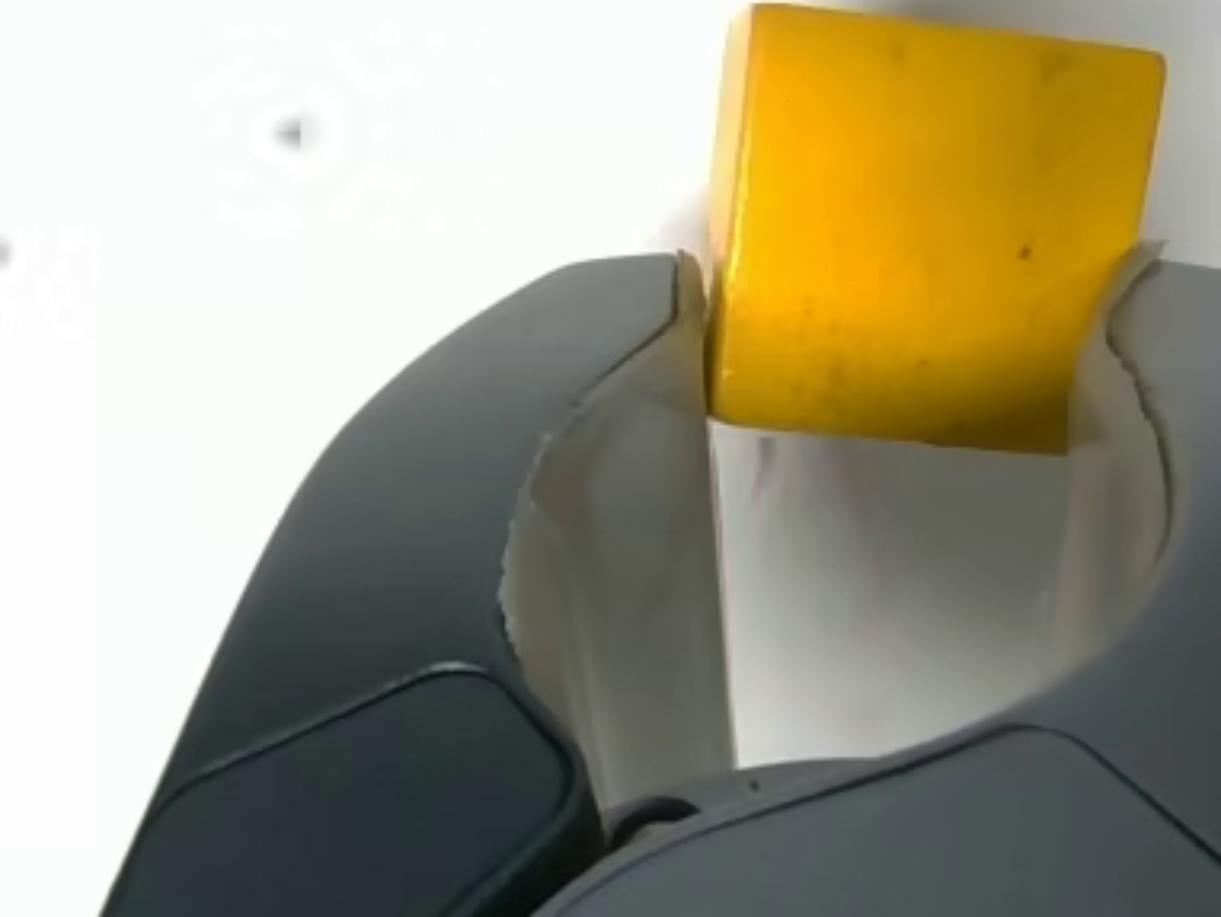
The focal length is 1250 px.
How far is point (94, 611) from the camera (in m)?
0.24
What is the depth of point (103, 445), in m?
0.23
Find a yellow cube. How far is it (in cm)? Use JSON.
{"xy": [925, 186], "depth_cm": 11.4}
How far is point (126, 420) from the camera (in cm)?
22.8
